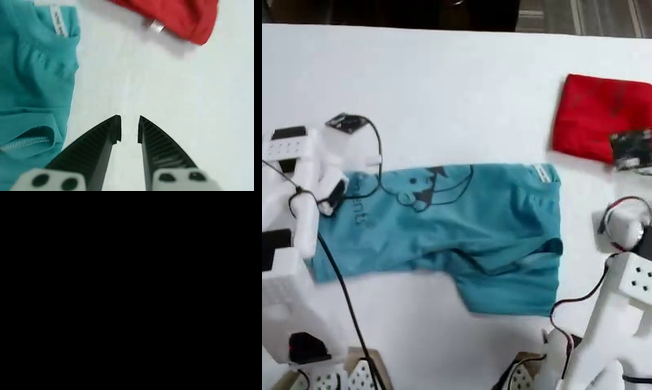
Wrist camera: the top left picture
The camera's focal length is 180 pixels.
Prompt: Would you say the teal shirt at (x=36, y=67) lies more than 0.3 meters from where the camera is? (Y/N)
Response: N

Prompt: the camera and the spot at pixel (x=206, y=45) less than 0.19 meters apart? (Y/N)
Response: N

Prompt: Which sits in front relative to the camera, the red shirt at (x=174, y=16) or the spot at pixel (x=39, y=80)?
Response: the spot at pixel (x=39, y=80)

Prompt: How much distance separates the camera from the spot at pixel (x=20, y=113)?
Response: 0.190 meters

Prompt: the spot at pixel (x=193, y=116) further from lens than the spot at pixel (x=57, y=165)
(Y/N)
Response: Y

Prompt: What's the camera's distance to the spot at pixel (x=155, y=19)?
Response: 0.217 meters

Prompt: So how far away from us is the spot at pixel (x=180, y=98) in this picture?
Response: 0.240 meters

